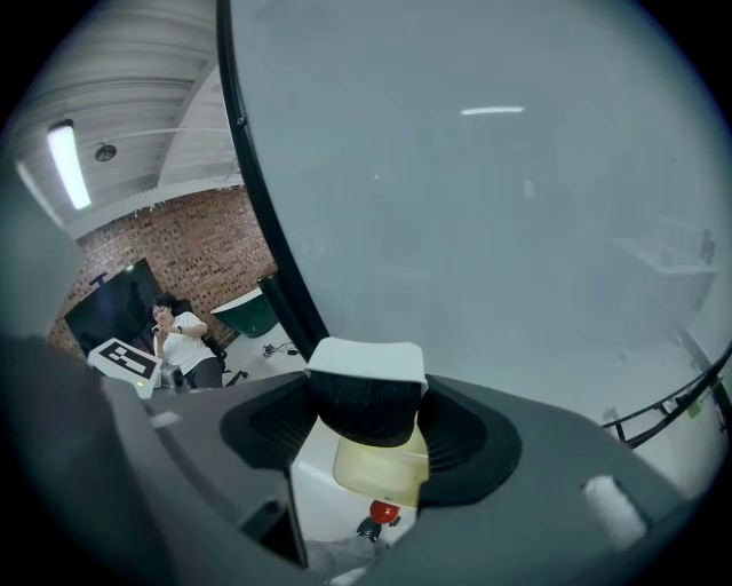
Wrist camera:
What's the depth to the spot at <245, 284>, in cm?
It's about 257.8 centimetres away.
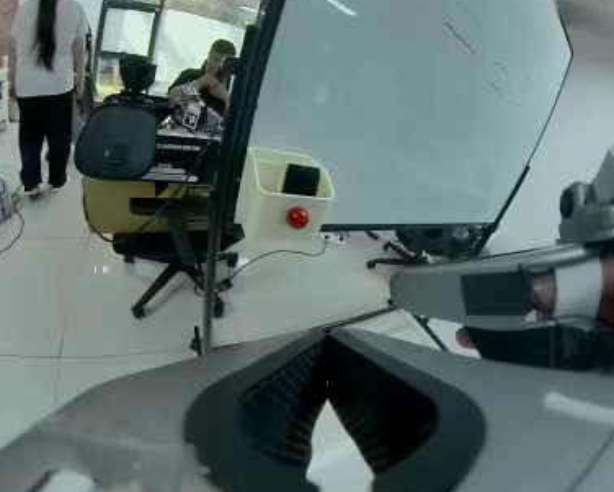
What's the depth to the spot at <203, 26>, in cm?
It's about 258.7 centimetres away.
